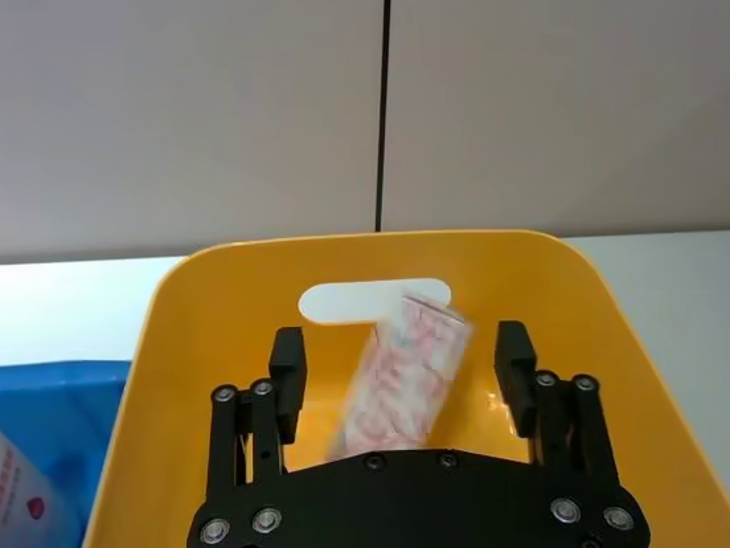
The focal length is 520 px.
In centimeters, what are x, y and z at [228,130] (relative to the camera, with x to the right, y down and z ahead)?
(-9.1, -9.5, 34.9)

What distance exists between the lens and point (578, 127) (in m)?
0.37

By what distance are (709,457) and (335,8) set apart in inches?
13.34

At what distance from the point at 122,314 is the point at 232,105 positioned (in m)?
0.16

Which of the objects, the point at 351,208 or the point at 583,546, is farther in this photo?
the point at 351,208

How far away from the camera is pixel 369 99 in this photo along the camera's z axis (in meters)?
0.34

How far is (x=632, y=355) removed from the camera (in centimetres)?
19.5

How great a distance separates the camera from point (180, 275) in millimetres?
228

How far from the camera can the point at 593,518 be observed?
10.3 cm

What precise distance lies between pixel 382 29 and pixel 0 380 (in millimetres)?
270

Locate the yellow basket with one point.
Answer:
[156, 364]

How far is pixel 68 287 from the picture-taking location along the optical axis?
1.230ft

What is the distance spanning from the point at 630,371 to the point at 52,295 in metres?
0.37

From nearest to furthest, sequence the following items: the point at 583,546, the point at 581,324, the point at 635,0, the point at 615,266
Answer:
the point at 583,546, the point at 581,324, the point at 635,0, the point at 615,266

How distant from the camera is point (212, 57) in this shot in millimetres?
313

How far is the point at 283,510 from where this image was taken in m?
0.11

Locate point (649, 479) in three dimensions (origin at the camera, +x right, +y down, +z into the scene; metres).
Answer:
(0.106, 0.076, 0.187)

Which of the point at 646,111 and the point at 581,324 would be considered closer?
the point at 581,324

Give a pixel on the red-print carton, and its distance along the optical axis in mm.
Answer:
[401, 399], 221 mm
